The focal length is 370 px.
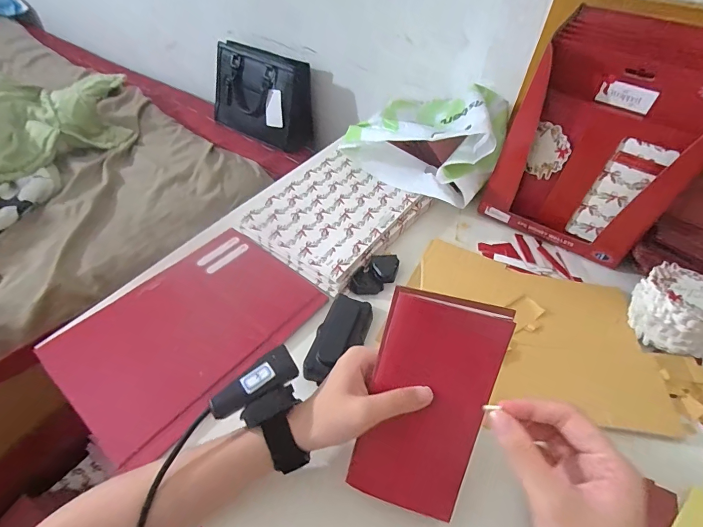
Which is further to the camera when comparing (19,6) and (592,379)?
(19,6)

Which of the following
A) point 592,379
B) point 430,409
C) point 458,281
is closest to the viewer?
point 430,409

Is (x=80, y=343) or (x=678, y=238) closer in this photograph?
(x=80, y=343)

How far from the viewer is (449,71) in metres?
0.73

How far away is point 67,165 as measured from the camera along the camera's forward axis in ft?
2.65

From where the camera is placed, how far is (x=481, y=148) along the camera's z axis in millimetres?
552

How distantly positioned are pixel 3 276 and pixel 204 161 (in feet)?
1.35

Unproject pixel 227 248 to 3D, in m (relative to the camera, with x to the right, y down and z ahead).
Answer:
(-0.169, -0.020, 0.509)

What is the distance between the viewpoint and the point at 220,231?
0.54m

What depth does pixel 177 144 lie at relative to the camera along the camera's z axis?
885 millimetres

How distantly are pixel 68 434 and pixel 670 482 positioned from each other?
2.818 feet

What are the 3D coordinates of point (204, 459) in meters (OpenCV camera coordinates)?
(-0.113, 0.151, 0.288)

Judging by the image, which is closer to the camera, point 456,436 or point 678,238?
point 456,436

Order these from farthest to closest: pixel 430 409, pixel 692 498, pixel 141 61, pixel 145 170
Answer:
pixel 141 61 → pixel 145 170 → pixel 692 498 → pixel 430 409

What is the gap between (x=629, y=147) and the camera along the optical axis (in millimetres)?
432

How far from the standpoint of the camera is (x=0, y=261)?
2.109ft

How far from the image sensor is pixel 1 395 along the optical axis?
52.2cm

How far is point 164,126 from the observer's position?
3.050 ft

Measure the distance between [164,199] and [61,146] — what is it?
31.1 centimetres

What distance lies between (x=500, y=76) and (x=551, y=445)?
0.65m

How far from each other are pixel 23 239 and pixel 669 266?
981 millimetres

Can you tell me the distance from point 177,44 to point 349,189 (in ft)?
3.26

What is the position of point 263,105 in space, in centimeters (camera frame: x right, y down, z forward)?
(-21.5, -38.4, 90.8)
